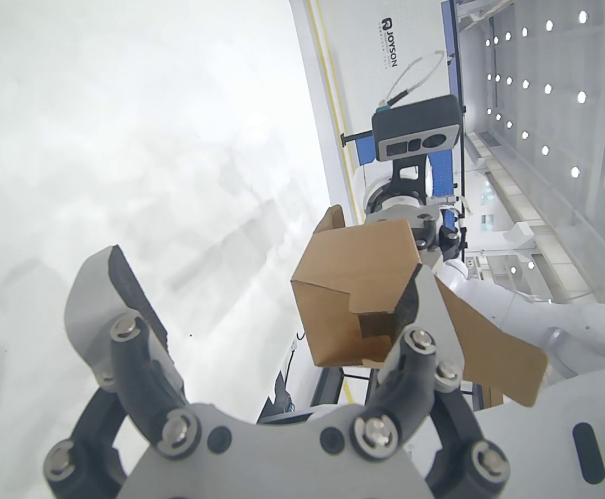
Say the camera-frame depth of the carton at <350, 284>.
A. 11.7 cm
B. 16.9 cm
B.
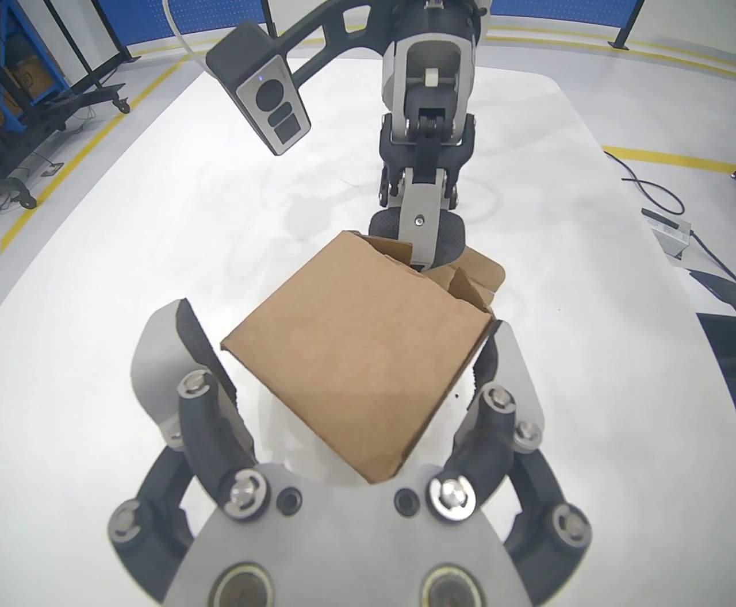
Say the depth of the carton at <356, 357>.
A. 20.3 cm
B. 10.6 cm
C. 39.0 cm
B.
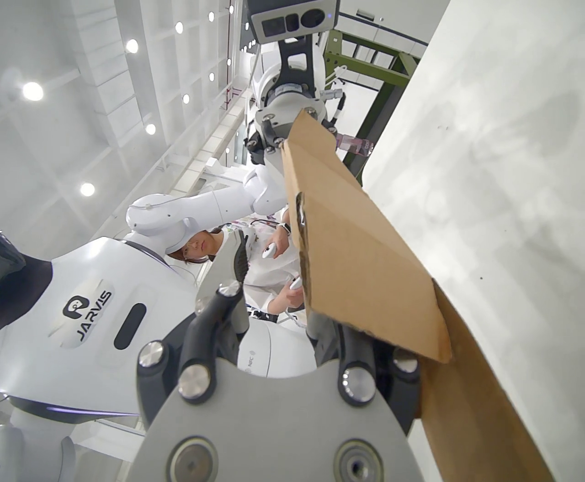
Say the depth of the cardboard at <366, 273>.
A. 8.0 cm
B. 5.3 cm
A.
